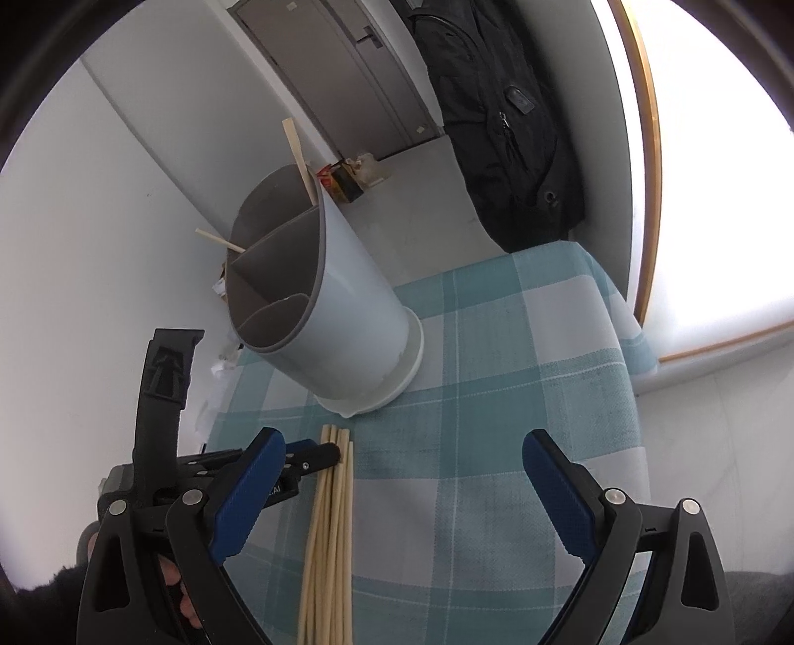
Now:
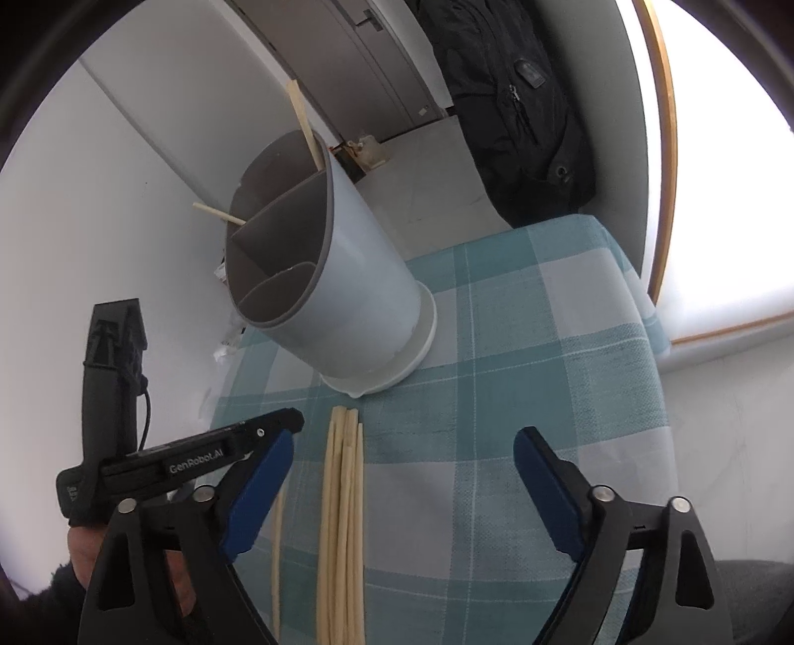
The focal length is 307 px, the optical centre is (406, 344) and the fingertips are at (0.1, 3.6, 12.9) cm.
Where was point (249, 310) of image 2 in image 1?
[248, 335]
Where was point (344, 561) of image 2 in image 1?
[333, 569]
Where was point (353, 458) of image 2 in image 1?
[344, 474]
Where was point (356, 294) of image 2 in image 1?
[347, 322]
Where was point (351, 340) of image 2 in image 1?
[343, 364]
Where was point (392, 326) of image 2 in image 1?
[381, 352]
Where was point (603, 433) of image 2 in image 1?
[577, 455]
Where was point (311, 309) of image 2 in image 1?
[306, 336]
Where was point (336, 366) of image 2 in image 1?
[329, 389]
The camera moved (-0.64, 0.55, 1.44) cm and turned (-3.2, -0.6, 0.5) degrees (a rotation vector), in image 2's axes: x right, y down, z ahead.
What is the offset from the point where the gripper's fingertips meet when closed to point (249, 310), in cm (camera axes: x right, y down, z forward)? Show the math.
Same point in image 1: (248, 335)
Lens distortion: too large to triangulate
Depth by eye: about 18.0 cm
Right of the camera: about -10.2 cm
Down from the camera: about -2.2 cm
Offset = (right, down, depth) - fingertips = (-10.2, -2.2, 18.0) - (0.1, 3.6, 12.9) = (-10.3, -5.8, 5.1) cm
Would the fingertips close on that exact spot? no
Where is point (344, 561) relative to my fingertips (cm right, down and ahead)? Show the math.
Same point in image 1: (333, 569)
Lens distortion: too large to triangulate
Depth by eye: about 16.0 cm
Right of the camera: about -4.0 cm
Down from the camera: about 14.0 cm
Offset = (right, down, depth) - fingertips = (-4.0, 14.0, 16.0) - (0.1, 3.6, 12.9) = (-4.1, 10.4, 3.1) cm
Would the fingertips close on that exact spot? no
